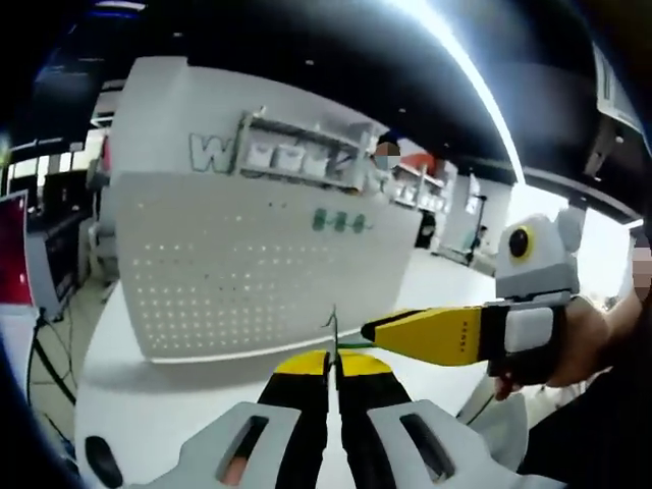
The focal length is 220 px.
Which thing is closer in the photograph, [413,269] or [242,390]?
[242,390]

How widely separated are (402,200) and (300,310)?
3.419m

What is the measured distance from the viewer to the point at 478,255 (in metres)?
2.898

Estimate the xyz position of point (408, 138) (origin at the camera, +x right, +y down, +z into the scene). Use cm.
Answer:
(154.1, -217.4, 364.3)

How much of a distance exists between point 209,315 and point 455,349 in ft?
1.312

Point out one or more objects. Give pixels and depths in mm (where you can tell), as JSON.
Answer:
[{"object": "white perforated mounting plate", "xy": [234, 265], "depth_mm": 351}, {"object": "thin metal wire hook", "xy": [335, 334]}, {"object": "white table", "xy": [153, 408]}]

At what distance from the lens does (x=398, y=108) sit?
2.748 metres

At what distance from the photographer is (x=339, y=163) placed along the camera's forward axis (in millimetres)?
3112

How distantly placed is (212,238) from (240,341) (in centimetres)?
23.2

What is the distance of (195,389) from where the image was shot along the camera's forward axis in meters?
0.289

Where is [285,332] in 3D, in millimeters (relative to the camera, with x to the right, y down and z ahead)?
(-99, 190, 464)

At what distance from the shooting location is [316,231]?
0.421 m

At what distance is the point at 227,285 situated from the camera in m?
0.354

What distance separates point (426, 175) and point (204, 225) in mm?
4178

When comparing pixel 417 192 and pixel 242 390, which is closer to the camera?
pixel 242 390

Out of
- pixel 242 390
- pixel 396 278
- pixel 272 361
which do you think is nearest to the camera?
pixel 242 390

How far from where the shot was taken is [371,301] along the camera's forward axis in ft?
1.967

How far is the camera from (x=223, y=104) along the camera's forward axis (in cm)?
202.9
